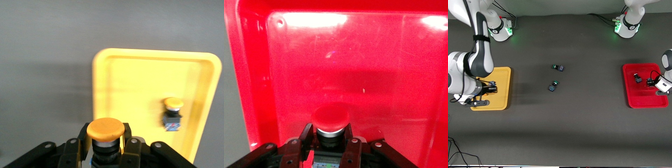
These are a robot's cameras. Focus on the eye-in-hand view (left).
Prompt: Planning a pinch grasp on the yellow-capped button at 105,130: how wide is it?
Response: 3.8 centimeters.

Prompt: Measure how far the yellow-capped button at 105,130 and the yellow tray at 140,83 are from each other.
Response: 21.1 centimeters.

